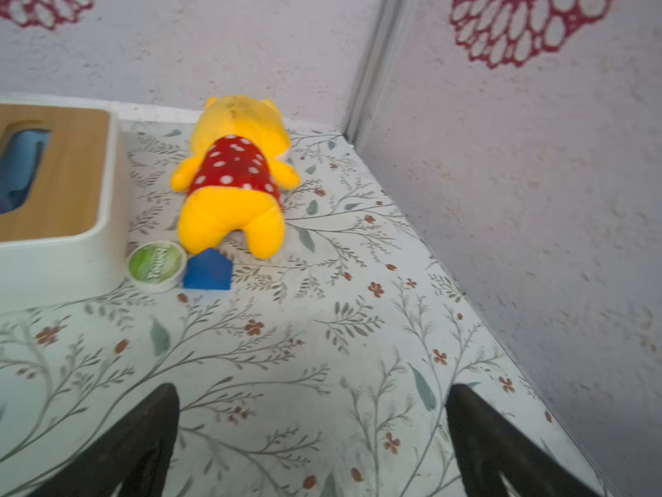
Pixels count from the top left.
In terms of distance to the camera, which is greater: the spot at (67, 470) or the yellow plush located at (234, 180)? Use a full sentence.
Comparing the spot at (67, 470) with the yellow plush located at (234, 180), the object at greater depth is the yellow plush located at (234, 180).
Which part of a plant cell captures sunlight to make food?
The chloroplast
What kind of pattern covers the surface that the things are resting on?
Leafy sprigs and small flowers on white
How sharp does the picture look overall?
Slightly soft and hazy
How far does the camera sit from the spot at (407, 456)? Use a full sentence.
The spot at (407, 456) has a depth from the camera of 20.2 cm.
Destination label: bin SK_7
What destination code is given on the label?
SK_7
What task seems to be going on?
The gripper seems to be getting ready to pick up one of the things on the table, though it isn't clear which.
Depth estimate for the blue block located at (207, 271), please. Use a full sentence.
In this image, the depth of the blue block located at (207, 271) is roughly 24.1 cm.
